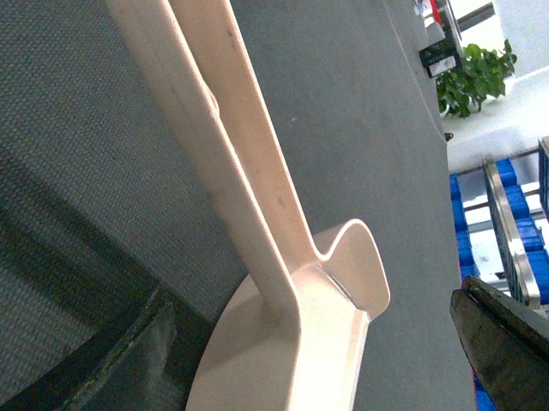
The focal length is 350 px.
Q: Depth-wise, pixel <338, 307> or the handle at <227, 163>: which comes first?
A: handle at <227, 163>
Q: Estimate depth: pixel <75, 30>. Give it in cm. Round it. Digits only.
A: 16
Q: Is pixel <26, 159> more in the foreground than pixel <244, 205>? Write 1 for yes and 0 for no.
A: 0
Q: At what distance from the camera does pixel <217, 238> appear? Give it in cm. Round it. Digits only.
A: 20
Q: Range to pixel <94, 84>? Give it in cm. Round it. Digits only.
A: 16
